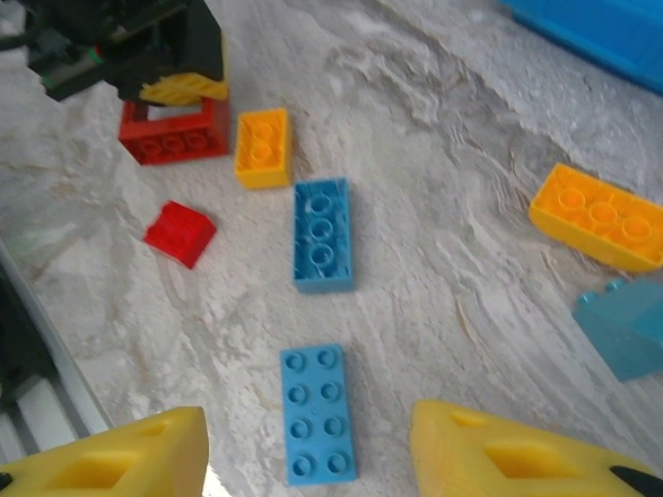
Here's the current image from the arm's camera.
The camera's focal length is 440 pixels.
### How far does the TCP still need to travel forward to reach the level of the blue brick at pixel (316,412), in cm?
Around 9.0 centimeters

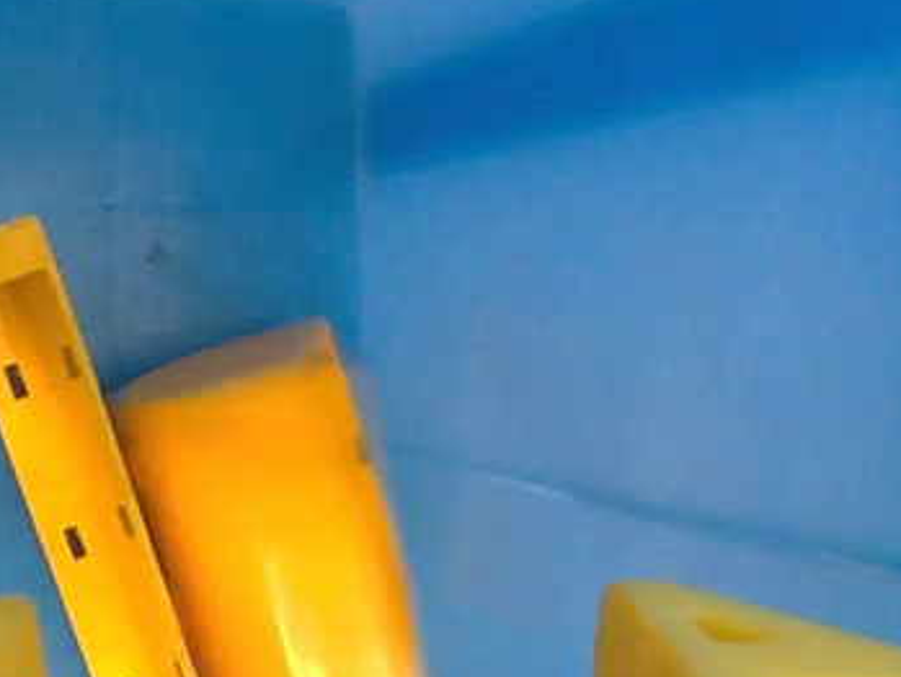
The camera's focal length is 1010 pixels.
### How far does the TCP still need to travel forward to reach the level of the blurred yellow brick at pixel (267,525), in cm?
Around 3.2 centimeters

